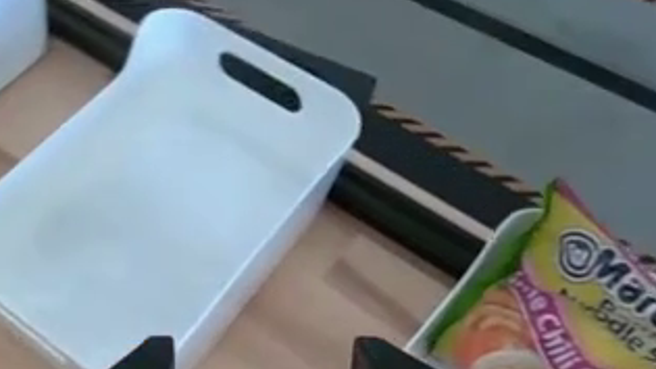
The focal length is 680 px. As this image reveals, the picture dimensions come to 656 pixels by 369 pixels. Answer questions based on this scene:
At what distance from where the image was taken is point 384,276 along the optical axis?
1.319 feet

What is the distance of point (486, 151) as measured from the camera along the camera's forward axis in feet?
5.429

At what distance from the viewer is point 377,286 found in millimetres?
397

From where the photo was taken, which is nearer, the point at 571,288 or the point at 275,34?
the point at 571,288

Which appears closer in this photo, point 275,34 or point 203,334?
point 203,334

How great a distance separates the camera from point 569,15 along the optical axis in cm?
200.9

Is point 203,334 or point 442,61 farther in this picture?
point 442,61

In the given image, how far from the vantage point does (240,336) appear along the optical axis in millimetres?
363

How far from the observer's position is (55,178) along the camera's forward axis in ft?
1.225

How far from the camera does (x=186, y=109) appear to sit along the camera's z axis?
0.426 meters

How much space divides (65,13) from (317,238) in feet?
0.796

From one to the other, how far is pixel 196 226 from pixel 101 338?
0.089 metres

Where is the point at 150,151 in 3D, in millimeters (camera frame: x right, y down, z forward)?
(-112, -21, 415)

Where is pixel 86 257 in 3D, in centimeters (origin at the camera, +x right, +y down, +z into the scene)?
(-13.8, 4.1, 36.6)

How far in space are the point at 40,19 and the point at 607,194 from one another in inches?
57.57

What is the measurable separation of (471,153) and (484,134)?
0.241 feet

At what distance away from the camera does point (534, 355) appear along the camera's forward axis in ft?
1.075
